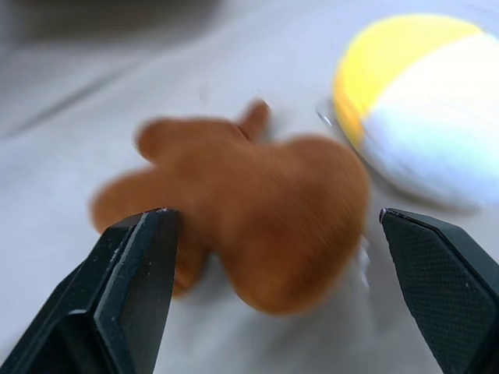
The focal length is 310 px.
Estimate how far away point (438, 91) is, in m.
0.106
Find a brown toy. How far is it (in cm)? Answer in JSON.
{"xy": [279, 209], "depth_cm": 9.0}
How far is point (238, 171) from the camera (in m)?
0.097
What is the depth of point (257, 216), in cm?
9.1
